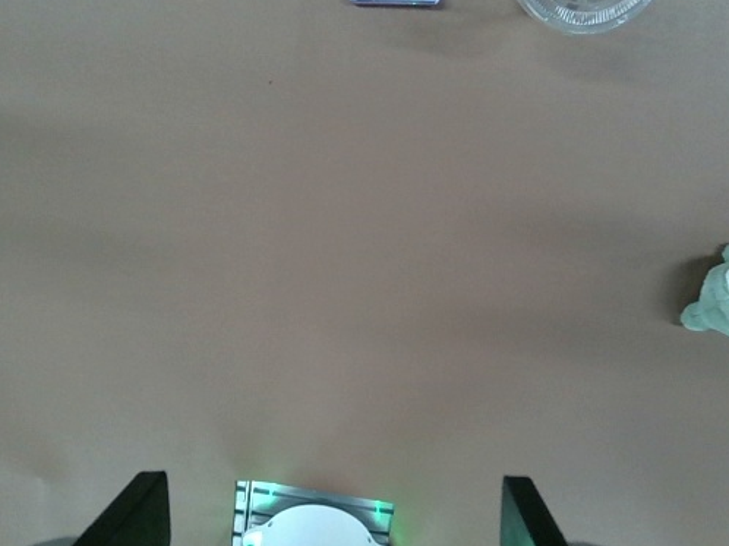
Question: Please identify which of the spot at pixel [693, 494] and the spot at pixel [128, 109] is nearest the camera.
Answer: the spot at pixel [128, 109]

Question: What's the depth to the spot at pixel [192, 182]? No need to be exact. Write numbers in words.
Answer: twenty-two inches

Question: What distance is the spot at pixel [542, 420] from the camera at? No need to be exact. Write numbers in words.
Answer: twenty-five inches

